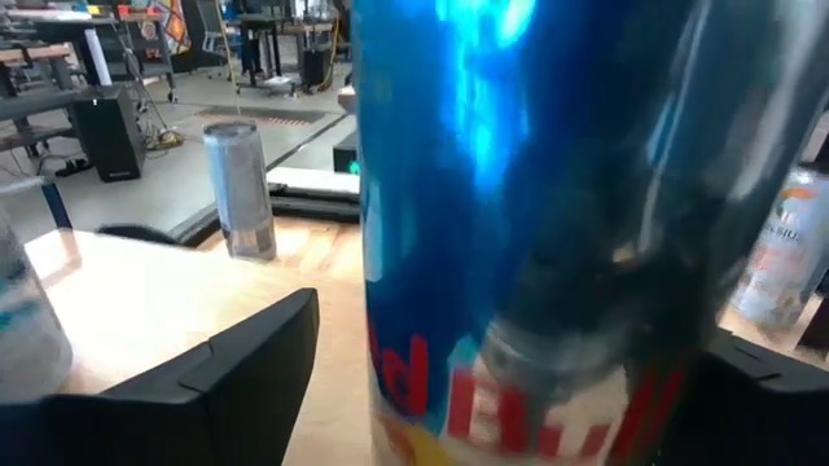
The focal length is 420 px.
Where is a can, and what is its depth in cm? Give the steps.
Location: (231, 136)
Edges: (215, 197), (265, 186)
Apparent size = √((265 − 215)² + (197 − 186)²) = 51 px
True size ≈ 5.5 cm
Depth = focal length × true size ÷ apparent size = 420 × 5.5 ÷ 51 = 45.3 cm
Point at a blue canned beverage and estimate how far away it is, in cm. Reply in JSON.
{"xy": [586, 127], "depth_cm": 4.6}
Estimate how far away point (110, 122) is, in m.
2.880
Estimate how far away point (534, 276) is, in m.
0.054
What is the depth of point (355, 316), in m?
0.191
